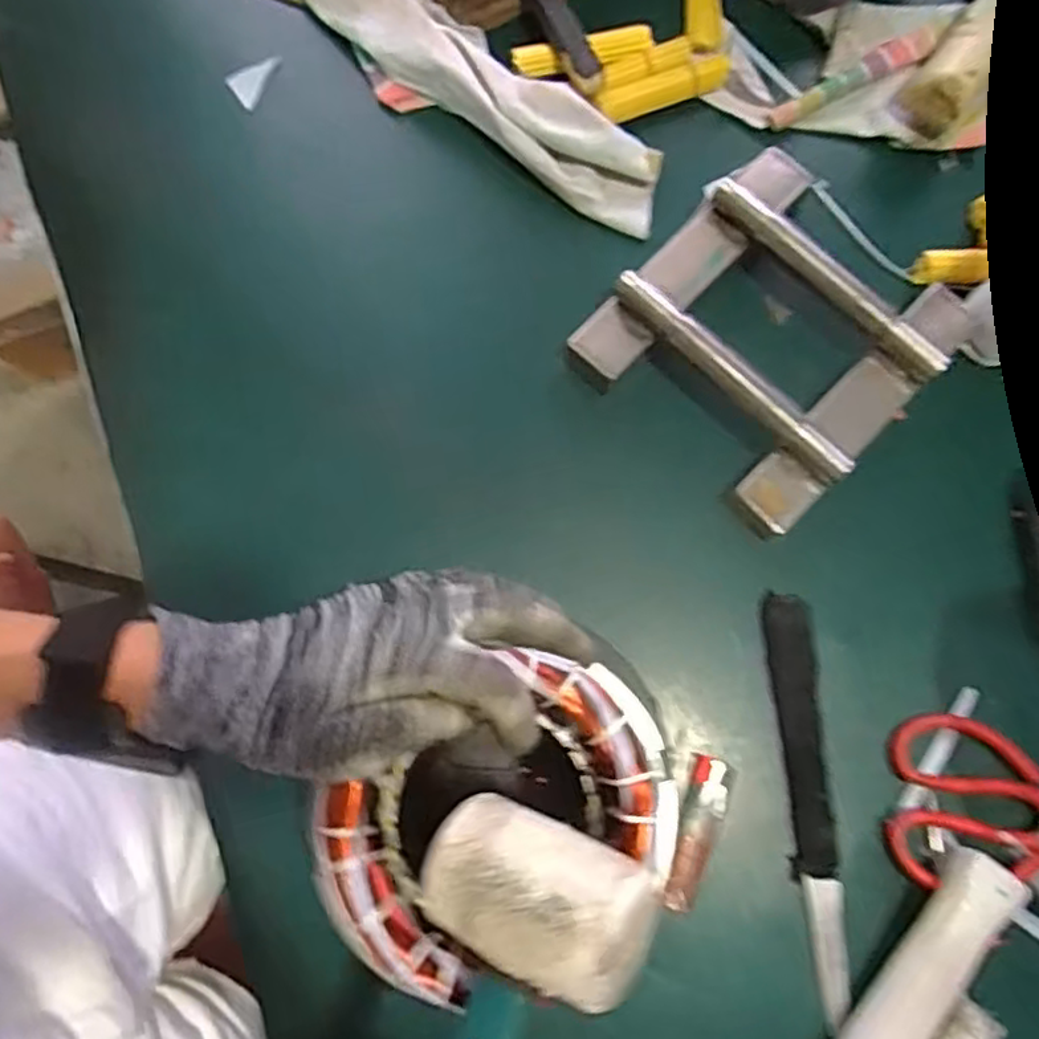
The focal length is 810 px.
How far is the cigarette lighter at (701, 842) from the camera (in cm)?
46.2
